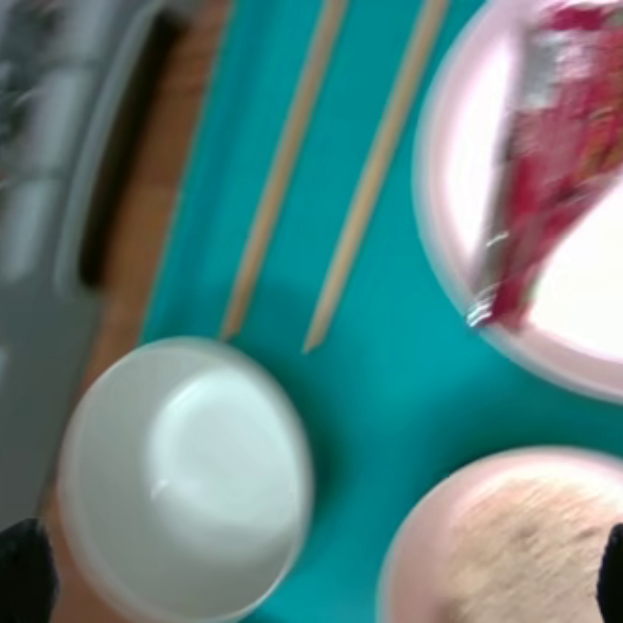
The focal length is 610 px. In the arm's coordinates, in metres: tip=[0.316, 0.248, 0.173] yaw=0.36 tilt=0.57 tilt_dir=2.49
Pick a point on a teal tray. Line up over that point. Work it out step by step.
Teal tray: at (415, 401)
Where the gripper would land: (458, 431)
Offset right in the picture ≈ -0.019 m
Offset up in the picture ≈ 0.011 m
Picture right, in the arm's axes = (cos(yaw), sin(yaw)) = (cos(0.36), sin(0.36)) = (0.936, 0.352)
Picture up, in the arm's axes = (-sin(yaw), cos(yaw)) = (-0.352, 0.936)
Move = offset right × picture right + offset up × picture up = -0.019 × (0.936, 0.352) + 0.011 × (-0.352, 0.936) = (-0.022, 0.004) m
Target = tip + move = (0.316, 0.248) + (-0.022, 0.004) = (0.294, 0.252) m
Distance to move = √((-0.022)² + 0.004²) = 0.022 m
Lined up before moving (within 0.02 m)? 0.022 ≥ 0.02, so no
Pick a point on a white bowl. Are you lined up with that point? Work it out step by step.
White bowl: at (187, 476)
Where the gripper would land: (458, 431)
Offset right in the picture ≈ -0.133 m
Offset up in the picture ≈ -0.028 m
Picture right, in the arm's axes = (cos(yaw), sin(yaw)) = (cos(0.36), sin(0.36)) = (0.936, 0.352)
Picture up, in the arm's axes = (-sin(yaw), cos(yaw)) = (-0.352, 0.936)
Move = offset right × picture right + offset up × picture up = -0.133 × (0.936, 0.352) + (-0.028) × (-0.352, 0.936) = (-0.115, -0.073) m
Target = tip + move = (0.316, 0.248) + (-0.115, -0.073) = (0.201, 0.175) m
Distance to move = √((-0.115)² + (-0.073)²) = 0.136 m
Lined up (within 0.02 m)? 0.136 ≥ 0.02, so no
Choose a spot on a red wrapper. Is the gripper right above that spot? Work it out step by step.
Red wrapper: at (597, 55)
Where the gripper would land: (458, 431)
Offset right in the picture ≈ 0.057 m
Offset up in the picture ≈ 0.148 m
Picture right, in the arm's axes = (cos(yaw), sin(yaw)) = (cos(0.36), sin(0.36)) = (0.936, 0.352)
Picture up, in the arm's axes = (-sin(yaw), cos(yaw)) = (-0.352, 0.936)
Move = offset right × picture right + offset up × picture up = 0.057 × (0.936, 0.352) + 0.148 × (-0.352, 0.936) = (0.001, 0.159) m
Target = tip + move = (0.316, 0.248) + (0.001, 0.159) = (0.317, 0.407) m
Distance to move = √(0.001² + 0.159²) = 0.159 m
Lined up (within 0.02 m)? 0.159 ≥ 0.02, so no
